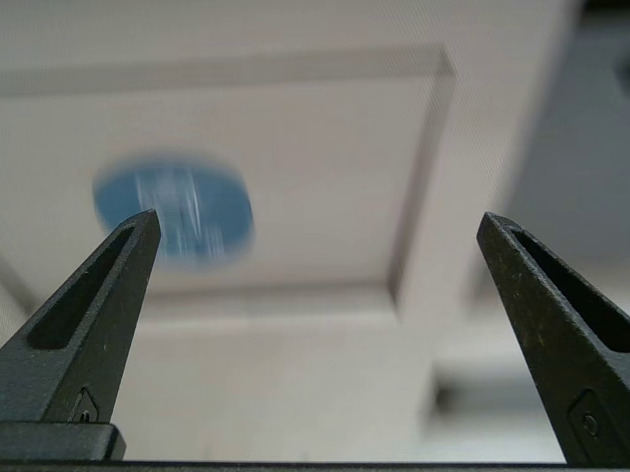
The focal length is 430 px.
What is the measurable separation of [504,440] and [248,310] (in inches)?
26.96

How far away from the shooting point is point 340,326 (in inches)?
13.55

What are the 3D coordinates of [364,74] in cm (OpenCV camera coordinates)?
(2.4, -7.9, 21.1)

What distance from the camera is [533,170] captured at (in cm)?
39.3

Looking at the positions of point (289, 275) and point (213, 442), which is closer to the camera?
point (289, 275)

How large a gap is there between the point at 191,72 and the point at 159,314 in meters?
0.19

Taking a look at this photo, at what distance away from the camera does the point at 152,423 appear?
394mm

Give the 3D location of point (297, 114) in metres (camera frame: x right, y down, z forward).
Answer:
(-0.009, -0.063, 0.221)

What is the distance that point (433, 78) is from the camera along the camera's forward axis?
218 mm

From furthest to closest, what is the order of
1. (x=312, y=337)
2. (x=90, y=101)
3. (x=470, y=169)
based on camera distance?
(x=312, y=337) > (x=470, y=169) > (x=90, y=101)

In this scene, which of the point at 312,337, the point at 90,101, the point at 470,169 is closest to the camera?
the point at 90,101

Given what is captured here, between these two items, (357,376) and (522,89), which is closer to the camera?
(522,89)

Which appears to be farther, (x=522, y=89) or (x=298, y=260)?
(x=298, y=260)

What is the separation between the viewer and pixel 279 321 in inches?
13.01

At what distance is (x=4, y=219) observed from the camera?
23.6 centimetres

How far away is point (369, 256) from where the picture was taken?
1.005 ft

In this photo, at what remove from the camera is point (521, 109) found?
237mm

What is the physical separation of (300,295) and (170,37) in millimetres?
204

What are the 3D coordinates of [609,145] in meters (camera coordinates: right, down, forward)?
(0.254, -0.079, 0.389)

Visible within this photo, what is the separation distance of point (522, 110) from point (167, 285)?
0.25 m

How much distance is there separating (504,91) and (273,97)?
11.9cm

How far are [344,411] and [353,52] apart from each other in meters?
0.35

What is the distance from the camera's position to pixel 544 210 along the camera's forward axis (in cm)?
43.2
